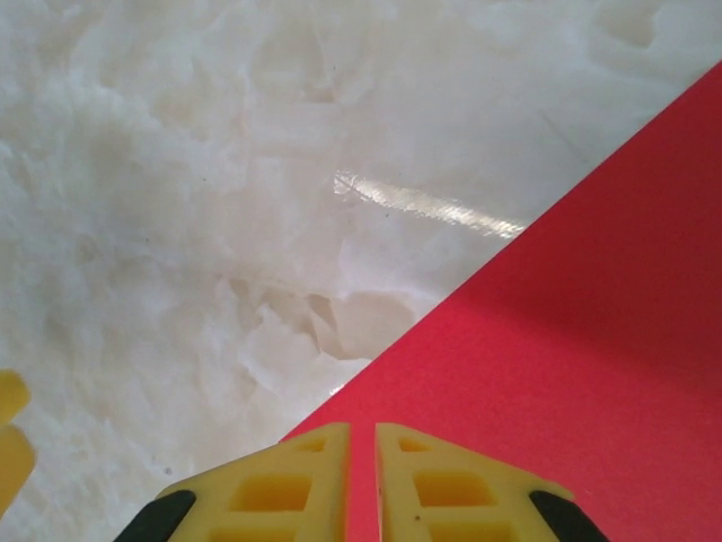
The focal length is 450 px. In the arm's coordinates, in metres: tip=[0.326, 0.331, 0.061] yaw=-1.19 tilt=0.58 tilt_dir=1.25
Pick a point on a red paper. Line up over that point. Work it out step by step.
Red paper: pixel (564, 340)
Spot straight below the gripper: (435, 376)
Offset right in the picture ≈ 0.036 m
Offset up in the picture ≈ 0.015 m
Picture right, in the arm's axes = (cos(yaw), sin(yaw)) = (cos(-1.19), sin(-1.19)) = (0.372, -0.928)
Picture up, in the arm's axes = (-sin(yaw), cos(yaw)) = (0.928, 0.372)
Move = offset right × picture right + offset up × picture up = 0.036 × (0.372, -0.928) + 0.015 × (0.928, 0.372) = (0.027, -0.028) m
New position = tip + move = (0.326, 0.331) + (0.027, -0.028) = (0.353, 0.303) m
Length of the move = √(0.027² + (-0.028)²) = 0.039 m
Lined up before the move (within 0.02 m)? 0.039 ≥ 0.02, so no
